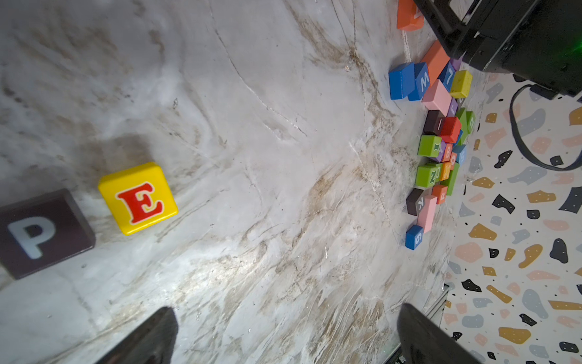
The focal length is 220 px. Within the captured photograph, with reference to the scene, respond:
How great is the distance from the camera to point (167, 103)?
0.129 metres

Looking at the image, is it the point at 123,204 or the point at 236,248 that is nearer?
the point at 123,204

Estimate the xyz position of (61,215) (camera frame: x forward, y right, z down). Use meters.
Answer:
(0.100, -0.107, 0.014)

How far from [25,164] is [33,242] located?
0.034 meters

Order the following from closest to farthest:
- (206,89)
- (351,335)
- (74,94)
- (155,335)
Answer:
(155,335), (74,94), (206,89), (351,335)

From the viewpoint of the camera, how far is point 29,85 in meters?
0.097

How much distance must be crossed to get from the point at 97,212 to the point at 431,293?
670mm

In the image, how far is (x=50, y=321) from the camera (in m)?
0.114

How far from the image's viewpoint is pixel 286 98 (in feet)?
0.583

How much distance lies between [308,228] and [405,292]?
34.1 cm

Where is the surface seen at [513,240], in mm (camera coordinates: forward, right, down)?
(520, 521, 129)

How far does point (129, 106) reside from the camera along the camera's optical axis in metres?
0.119

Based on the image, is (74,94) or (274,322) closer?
(74,94)

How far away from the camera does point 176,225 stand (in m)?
0.145

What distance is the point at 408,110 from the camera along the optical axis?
0.299 meters

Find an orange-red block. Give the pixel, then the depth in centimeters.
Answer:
(440,192), 39.7 centimeters

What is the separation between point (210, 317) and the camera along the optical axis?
0.571ft

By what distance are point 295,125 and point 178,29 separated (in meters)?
0.098
